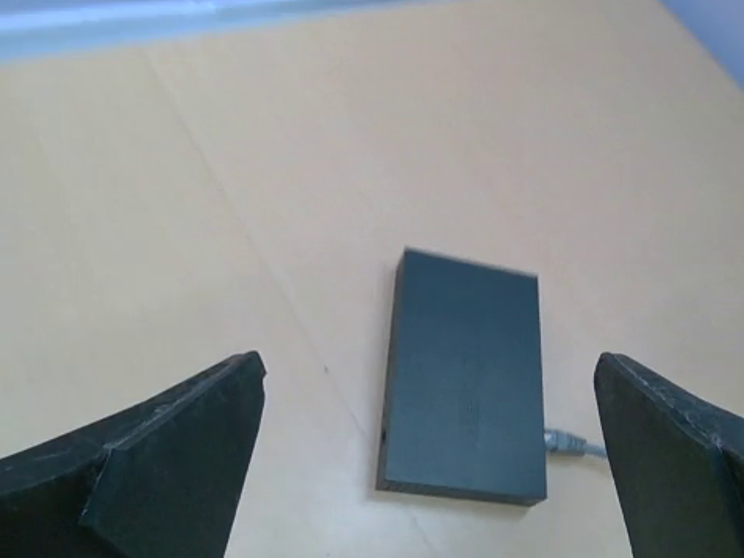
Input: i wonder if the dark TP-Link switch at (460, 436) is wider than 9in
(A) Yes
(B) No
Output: B
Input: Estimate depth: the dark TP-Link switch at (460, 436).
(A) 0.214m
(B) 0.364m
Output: B
